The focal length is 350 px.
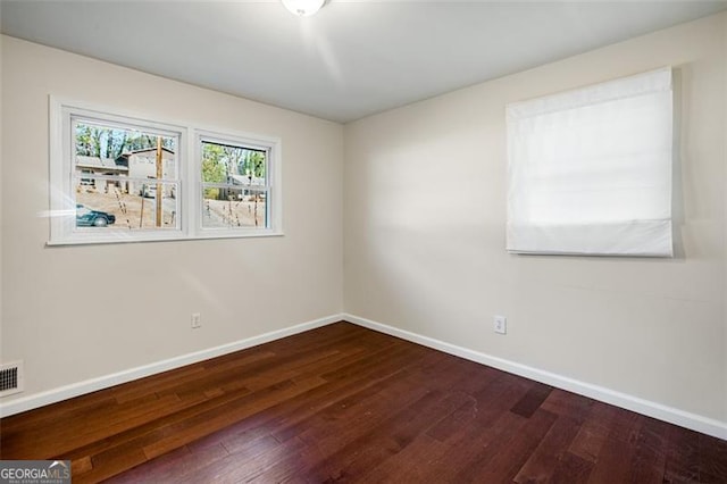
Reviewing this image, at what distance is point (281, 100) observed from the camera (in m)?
3.33

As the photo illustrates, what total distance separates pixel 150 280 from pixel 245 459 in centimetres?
167

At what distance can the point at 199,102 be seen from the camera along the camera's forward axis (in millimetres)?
2992

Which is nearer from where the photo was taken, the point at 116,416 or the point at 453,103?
the point at 116,416

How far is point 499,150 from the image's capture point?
2820 millimetres

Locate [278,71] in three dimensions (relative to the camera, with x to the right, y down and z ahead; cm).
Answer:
(-65, -131, 267)

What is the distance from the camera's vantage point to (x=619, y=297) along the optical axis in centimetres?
230

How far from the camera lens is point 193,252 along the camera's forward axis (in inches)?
118

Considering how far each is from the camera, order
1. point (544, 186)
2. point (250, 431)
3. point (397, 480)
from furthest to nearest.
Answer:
1. point (544, 186)
2. point (250, 431)
3. point (397, 480)

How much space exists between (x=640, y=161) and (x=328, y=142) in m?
2.92

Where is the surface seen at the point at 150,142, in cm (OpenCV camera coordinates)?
(-174, -81, 283)

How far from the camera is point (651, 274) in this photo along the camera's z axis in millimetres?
2178

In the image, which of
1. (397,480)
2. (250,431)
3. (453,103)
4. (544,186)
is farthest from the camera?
(453,103)

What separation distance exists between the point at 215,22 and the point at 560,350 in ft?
10.4

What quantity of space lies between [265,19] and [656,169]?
2471 millimetres

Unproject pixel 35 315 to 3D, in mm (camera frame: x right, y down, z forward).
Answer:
(-2156, 482, 2283)

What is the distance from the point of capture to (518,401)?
2.37 m

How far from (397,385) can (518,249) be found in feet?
4.59

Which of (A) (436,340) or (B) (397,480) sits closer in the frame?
(B) (397,480)

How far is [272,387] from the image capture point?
257cm

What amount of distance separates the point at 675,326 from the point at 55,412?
12.8 ft

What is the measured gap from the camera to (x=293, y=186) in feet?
12.2

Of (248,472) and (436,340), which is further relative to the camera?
(436,340)
